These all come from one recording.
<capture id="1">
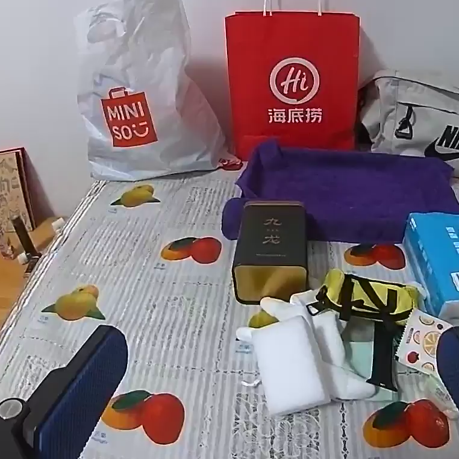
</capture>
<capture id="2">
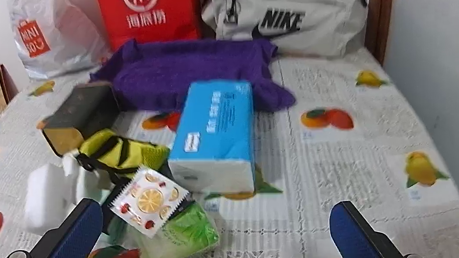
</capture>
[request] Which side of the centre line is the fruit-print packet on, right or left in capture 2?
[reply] left
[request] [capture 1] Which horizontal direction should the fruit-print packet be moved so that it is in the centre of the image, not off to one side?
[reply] left
